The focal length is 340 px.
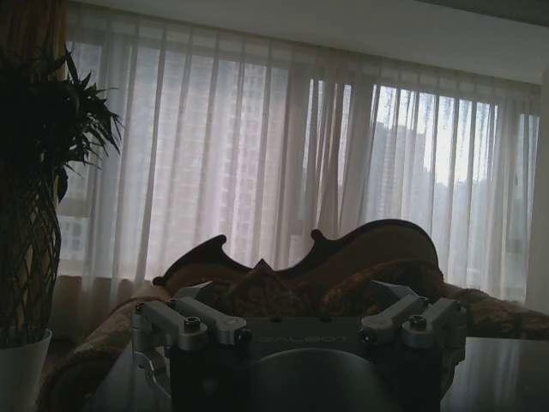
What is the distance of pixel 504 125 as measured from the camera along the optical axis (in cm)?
282.7

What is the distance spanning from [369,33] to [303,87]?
597 mm

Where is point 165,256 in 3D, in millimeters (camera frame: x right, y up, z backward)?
(-779, -333, -2374)

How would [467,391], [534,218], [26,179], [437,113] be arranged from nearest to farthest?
[467,391]
[26,179]
[534,218]
[437,113]

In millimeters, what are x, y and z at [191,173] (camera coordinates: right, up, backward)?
(-597, 252, -2403)

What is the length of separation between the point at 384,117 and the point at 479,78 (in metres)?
0.915

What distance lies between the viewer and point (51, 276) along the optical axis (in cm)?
164.4

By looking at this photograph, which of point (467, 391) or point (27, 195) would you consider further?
point (27, 195)

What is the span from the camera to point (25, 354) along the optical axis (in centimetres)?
150.3

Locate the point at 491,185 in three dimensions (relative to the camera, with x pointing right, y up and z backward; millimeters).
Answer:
(1823, 195, -2802)

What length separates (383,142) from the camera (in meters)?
2.670

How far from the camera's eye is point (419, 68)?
2.712 m

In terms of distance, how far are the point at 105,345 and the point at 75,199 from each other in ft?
5.558

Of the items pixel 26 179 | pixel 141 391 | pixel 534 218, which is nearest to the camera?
pixel 141 391

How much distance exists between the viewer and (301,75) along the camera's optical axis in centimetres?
253.8

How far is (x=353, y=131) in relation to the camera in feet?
8.621

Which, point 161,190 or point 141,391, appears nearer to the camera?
point 141,391

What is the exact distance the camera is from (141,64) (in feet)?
7.700

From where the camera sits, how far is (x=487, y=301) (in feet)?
5.184

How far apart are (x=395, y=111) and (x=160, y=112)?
1800 millimetres

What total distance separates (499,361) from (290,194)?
1.957 metres

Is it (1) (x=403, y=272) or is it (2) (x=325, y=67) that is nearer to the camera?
(1) (x=403, y=272)

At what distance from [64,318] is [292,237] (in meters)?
1.683
